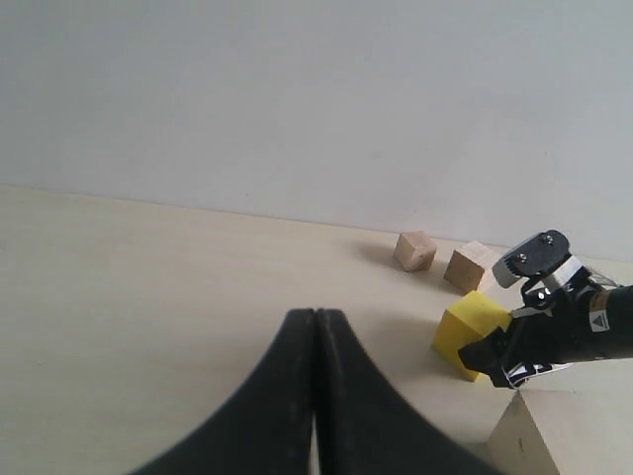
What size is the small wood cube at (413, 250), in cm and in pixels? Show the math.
True size ≈ 5.6 cm
Opposite edges: (395, 250), (435, 250)
Size in pixels = 435 - 395 = 40 px
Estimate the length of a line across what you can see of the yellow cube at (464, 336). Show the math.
True size ≈ 8.3 cm
Opposite edges: (450, 362), (488, 298)
Size in pixels = √((488 - 450)² + (362 - 298)²) = 74 px
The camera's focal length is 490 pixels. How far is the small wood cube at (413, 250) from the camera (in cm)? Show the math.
Depth = focal length × true size / size in pixels = 490 × 5.6 / 40 = 68.6 cm
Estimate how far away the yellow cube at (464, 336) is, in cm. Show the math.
Depth = focal length × true size / size in pixels = 490 × 8.3 / 74 = 55.0 cm
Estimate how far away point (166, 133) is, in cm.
65.6
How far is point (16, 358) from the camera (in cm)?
45.9
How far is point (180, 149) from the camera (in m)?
0.671
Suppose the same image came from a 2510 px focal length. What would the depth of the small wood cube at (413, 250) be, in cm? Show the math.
Depth = focal length × true size / size in pixels = 2510 × 5.6 / 40 = 351.4 cm
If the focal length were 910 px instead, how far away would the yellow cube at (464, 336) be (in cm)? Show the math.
Depth = focal length × true size / size in pixels = 910 × 8.3 / 74 = 102.1 cm
